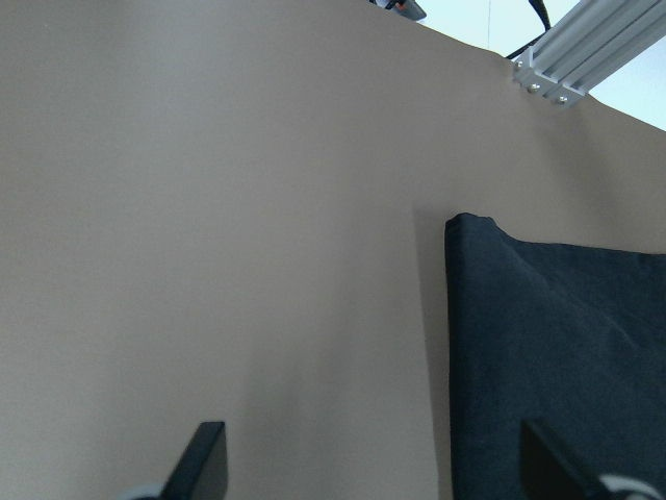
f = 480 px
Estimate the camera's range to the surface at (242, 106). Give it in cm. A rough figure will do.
35 centimeters.
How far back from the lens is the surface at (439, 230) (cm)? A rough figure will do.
37 centimeters.
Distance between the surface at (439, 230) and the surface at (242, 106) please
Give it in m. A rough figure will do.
0.17 meters.
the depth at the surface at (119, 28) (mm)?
338 millimeters.
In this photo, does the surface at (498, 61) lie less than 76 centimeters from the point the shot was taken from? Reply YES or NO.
YES.
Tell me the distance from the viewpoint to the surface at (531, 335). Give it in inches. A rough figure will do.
14 inches.
